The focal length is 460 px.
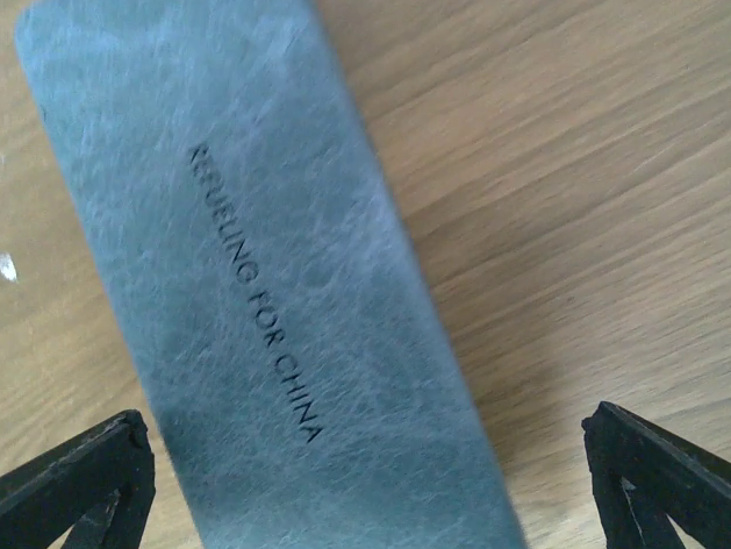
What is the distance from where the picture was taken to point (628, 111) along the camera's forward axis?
11.6cm

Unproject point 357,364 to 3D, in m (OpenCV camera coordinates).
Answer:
(-0.002, 0.018, 0.091)

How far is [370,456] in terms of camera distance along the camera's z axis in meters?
0.09

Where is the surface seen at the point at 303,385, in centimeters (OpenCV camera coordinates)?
(-1.2, 2.2, 9.2)

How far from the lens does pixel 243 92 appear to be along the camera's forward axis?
0.09 m

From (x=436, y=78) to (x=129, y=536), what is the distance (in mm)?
126

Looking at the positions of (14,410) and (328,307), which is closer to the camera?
(328,307)

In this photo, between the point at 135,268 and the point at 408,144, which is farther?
the point at 408,144

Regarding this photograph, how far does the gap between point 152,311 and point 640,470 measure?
97 millimetres

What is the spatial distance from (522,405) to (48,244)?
0.15m

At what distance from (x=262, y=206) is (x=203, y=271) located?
0.02m

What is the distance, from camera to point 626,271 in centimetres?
11.7

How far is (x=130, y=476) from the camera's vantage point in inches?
3.37

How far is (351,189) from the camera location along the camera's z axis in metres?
0.09

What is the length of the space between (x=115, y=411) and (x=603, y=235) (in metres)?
0.15

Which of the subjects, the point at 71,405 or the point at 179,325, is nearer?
the point at 179,325

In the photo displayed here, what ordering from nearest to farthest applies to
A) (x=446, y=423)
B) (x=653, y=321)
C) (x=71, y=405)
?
(x=446, y=423) < (x=653, y=321) < (x=71, y=405)

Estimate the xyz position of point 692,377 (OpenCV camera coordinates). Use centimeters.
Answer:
(8.4, 2.6, 11.5)

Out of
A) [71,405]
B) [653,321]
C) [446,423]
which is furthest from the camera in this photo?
[71,405]

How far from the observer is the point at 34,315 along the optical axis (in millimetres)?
138

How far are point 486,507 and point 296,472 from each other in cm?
3.9

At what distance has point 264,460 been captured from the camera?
93mm

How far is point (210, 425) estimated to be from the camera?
9.4 centimetres
